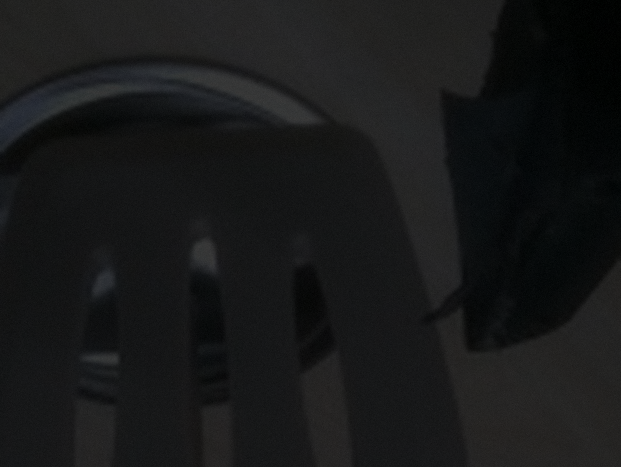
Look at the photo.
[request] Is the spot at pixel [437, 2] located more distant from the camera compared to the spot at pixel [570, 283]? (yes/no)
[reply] Yes.
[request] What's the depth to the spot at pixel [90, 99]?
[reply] The camera is 27.7 centimeters from the spot at pixel [90, 99].
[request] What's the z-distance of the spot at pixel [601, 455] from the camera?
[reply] It's 41.2 centimeters away.
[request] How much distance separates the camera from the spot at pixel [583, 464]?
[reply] 41.6 centimeters or so.
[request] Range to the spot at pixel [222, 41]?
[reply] The camera is 27.5 centimeters from the spot at pixel [222, 41].
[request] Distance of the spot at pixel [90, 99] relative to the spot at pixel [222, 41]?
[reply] Around 4.1 centimeters, point to point.
